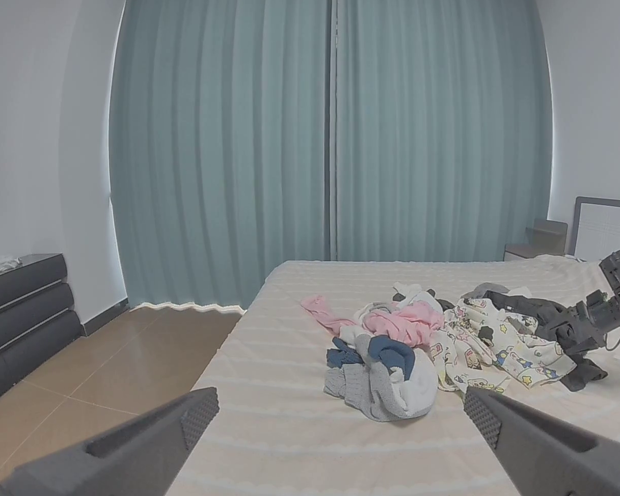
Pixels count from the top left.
<question>The point at 417,486 or the point at 341,301: which one is farther away from the camera?</question>
<answer>point at 341,301</answer>
<question>Let me know whether the point at 141,194 is farther from the camera than 1 m. (Y/N)</question>
<answer>Y.</answer>
<question>What's the distance from my viewpoint to the point at 322,314 in meters? Digits only.</question>
<answer>0.78</answer>
<question>Tell me the distance from the camera to the point at 291,48. Give it in meters. Digits only.</question>
<answer>1.46</answer>
<question>How far is the point at 463,230 from where the picture was taken in meters? Digits only.</question>
<answer>1.65</answer>
<question>Can you tell how far the point at 133,163 is from the camera in meters? Digits only.</question>
<answer>1.65</answer>
